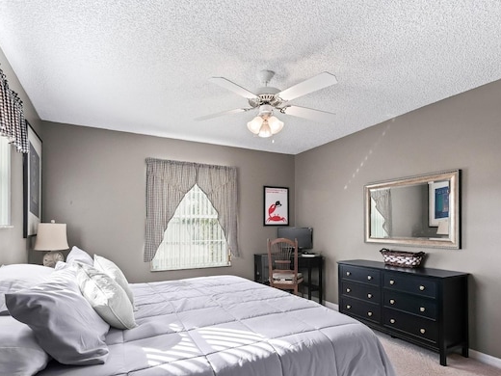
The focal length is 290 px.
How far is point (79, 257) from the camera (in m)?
2.78
